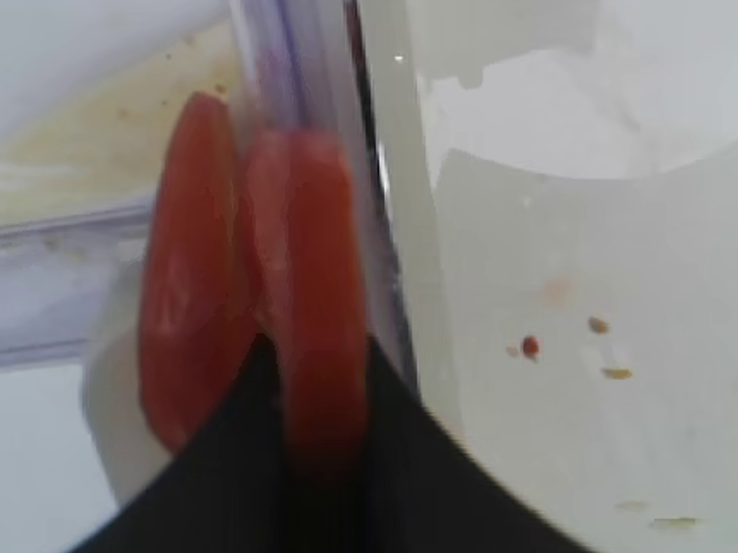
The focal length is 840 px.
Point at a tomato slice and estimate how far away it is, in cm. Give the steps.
Position in the image: (198, 328)
Endpoints: (145, 273), (244, 273)
Size in pixels = 244 - 145 = 99 px
True size ~ 1.5 cm
Distance = focal length * true size / size in pixels = 840 * 1.5 / 99 = 12.7 cm
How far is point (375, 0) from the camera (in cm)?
15.5
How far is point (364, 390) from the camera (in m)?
0.10
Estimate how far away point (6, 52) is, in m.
0.16
